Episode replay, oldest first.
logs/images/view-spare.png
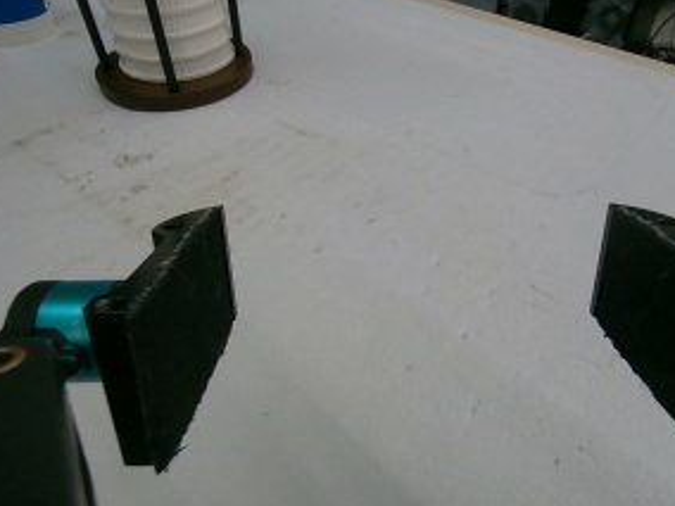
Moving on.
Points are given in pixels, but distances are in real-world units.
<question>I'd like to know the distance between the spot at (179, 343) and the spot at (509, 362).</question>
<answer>14.4 centimetres</answer>
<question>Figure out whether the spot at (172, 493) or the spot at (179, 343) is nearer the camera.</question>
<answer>The spot at (179, 343)</answer>
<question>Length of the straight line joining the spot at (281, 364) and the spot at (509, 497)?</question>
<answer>9.3 centimetres</answer>
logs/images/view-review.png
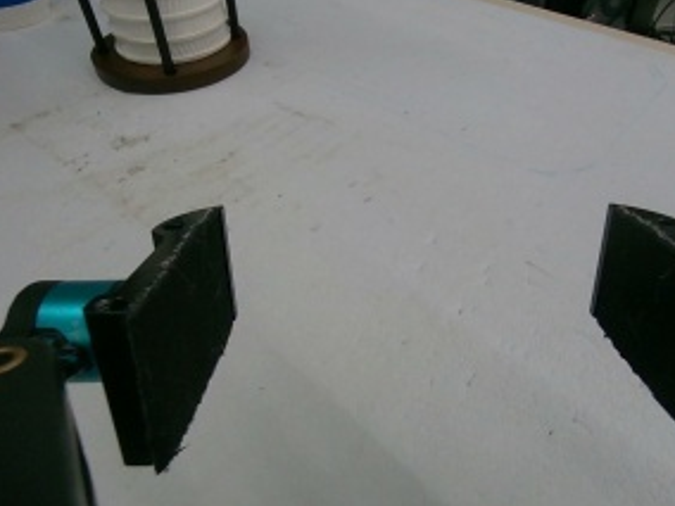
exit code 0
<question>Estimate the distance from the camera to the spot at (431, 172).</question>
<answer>27.4 centimetres</answer>
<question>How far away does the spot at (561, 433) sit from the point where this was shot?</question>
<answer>16.7 centimetres</answer>
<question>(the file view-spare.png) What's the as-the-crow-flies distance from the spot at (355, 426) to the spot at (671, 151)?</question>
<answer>25.8 centimetres</answer>
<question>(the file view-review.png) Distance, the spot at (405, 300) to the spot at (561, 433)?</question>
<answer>7.7 centimetres</answer>
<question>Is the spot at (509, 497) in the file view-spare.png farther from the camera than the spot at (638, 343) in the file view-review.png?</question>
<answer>Yes</answer>
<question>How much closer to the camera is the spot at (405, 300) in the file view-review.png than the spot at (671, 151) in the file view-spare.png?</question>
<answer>8.5 centimetres</answer>
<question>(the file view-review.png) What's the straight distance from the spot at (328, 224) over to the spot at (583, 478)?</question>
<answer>14.9 centimetres</answer>
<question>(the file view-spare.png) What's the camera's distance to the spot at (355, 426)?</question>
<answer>17.9 centimetres</answer>
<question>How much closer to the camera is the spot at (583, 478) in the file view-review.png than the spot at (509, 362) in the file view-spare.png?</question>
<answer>3.9 centimetres</answer>
